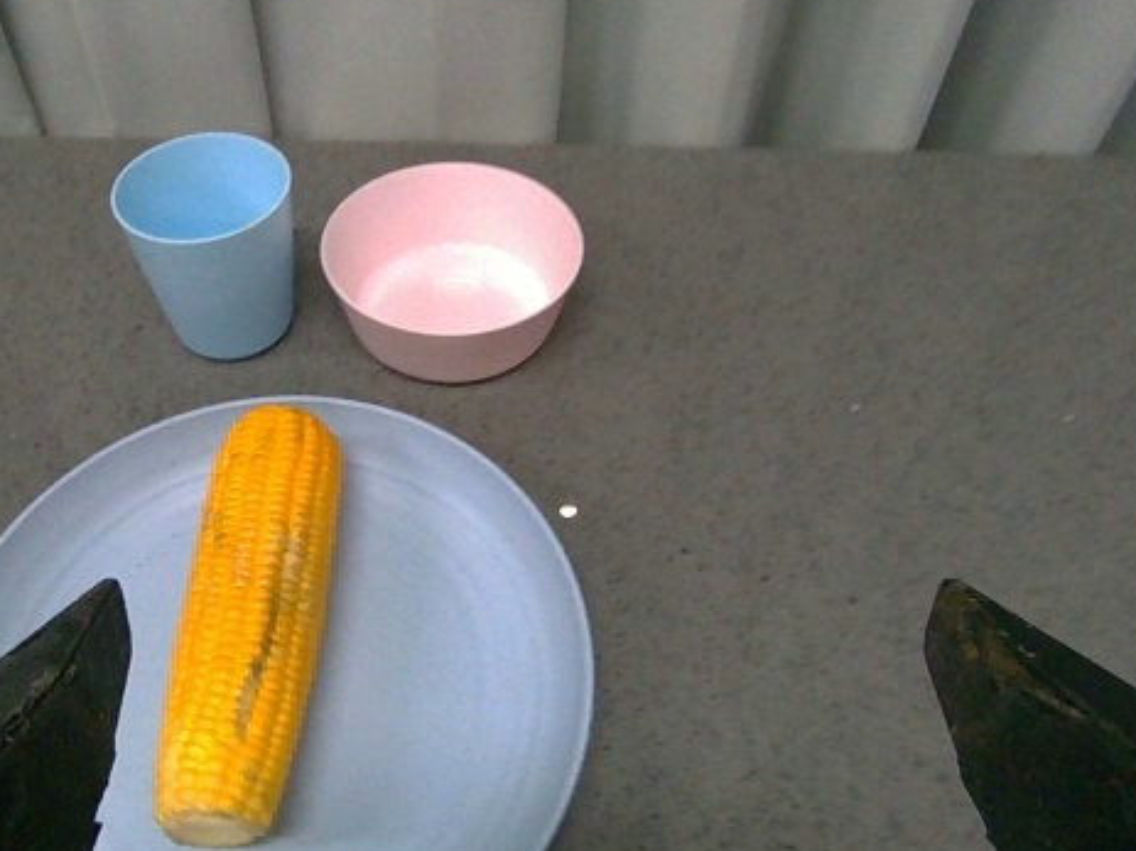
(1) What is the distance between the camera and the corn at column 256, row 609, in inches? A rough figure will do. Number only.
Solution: 12
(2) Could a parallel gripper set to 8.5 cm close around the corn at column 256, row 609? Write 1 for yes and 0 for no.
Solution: 1
